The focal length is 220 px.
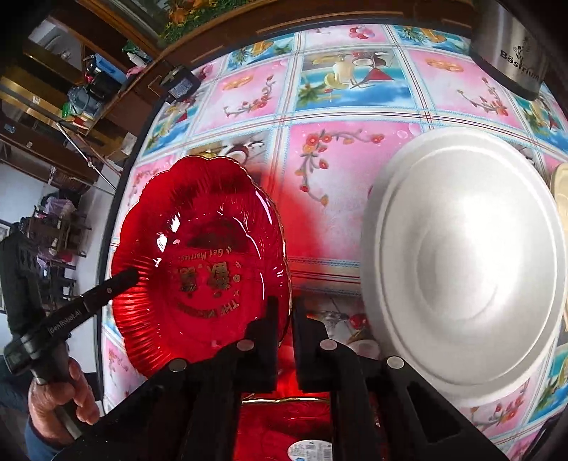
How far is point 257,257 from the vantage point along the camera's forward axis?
0.572ft

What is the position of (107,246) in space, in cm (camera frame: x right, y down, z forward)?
(-32.2, 0.4, 31.0)

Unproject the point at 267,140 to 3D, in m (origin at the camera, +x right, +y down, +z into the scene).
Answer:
(-0.014, -0.108, 0.208)

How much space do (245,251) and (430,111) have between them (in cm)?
22.7

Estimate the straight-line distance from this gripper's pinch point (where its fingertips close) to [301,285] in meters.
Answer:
0.038

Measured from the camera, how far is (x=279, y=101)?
0.217 meters

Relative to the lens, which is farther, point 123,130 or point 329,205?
point 123,130

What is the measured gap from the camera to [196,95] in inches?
11.96

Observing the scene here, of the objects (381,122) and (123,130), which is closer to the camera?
(381,122)

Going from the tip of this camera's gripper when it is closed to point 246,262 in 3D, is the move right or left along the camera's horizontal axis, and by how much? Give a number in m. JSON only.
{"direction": "left", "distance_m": 0.029}

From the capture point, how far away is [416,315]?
0.109m

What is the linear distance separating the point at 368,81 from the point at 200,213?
0.234 meters

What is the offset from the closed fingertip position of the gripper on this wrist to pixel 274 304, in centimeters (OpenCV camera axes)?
(-0.4, -0.5, -1.8)

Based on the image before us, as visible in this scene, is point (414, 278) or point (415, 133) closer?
point (414, 278)

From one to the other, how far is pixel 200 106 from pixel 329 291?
0.333m

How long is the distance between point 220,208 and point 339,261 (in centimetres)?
11.5

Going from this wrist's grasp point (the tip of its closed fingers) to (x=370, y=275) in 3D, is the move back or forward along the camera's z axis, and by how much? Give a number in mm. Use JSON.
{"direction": "back", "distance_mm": 30}

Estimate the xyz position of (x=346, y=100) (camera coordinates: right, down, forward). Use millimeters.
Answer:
(68, -151, 184)

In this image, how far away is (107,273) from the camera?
0.964ft

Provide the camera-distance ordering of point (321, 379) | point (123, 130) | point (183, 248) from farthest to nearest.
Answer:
point (123, 130) > point (183, 248) > point (321, 379)

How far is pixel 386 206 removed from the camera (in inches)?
4.15

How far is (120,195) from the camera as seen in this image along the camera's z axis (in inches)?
12.82

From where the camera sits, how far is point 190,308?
0.190 meters

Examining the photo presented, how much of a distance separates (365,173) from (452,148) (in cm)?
7.7

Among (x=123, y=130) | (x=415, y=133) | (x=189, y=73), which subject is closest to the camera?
(x=415, y=133)

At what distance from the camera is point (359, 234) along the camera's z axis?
15.5 centimetres

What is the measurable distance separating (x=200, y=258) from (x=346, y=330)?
142 mm
